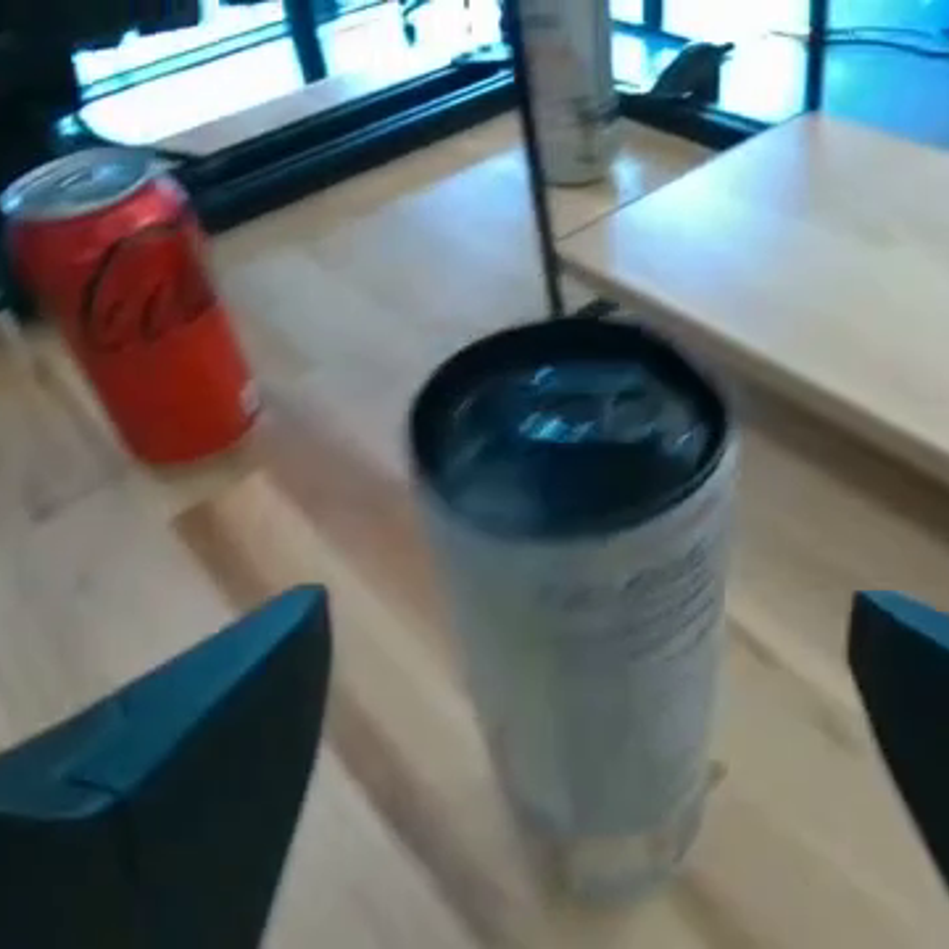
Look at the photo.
fingers closest to the can located at 101,222 or the canned beverage located at 570,423	the canned beverage
